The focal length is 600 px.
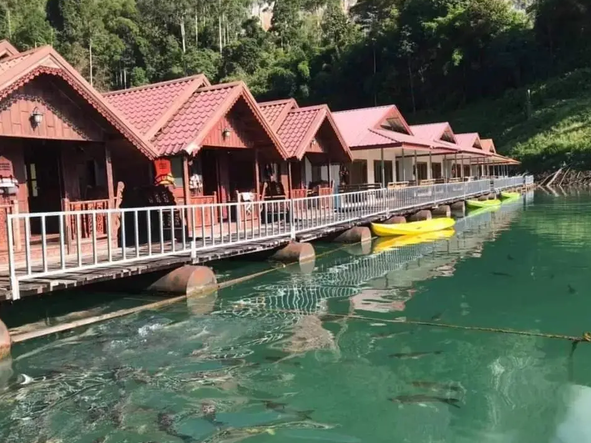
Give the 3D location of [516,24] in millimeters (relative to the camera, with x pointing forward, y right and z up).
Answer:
(76737, 27946, 24902)

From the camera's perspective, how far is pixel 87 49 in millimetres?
76924

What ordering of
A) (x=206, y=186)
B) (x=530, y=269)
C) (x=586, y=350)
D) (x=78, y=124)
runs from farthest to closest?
(x=206, y=186), (x=530, y=269), (x=78, y=124), (x=586, y=350)

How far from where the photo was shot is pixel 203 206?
12.0 m

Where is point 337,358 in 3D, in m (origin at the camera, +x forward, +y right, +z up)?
(8.12, 0.56, -1.85)

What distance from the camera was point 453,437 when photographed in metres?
5.67

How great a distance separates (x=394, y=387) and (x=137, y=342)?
13.2 feet

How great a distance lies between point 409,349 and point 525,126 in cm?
6073

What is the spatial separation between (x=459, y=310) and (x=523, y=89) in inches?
2675

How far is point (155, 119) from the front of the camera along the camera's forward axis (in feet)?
48.2

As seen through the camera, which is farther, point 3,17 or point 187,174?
point 3,17

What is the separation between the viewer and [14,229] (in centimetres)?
1073

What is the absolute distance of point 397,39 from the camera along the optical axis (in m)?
79.2

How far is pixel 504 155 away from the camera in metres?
60.8

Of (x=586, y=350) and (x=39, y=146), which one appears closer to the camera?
(x=586, y=350)

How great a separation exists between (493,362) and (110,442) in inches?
190

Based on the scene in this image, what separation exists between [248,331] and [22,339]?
11.1 ft

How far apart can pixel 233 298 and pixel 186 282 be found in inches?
42.1

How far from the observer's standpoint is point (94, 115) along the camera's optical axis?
12365 millimetres

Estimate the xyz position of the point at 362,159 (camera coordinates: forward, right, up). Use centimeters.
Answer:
(3070, 342, 315)

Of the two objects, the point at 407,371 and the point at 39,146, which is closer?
the point at 407,371

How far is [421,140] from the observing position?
2850 cm

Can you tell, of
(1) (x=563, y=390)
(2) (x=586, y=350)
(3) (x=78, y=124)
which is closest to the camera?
(1) (x=563, y=390)
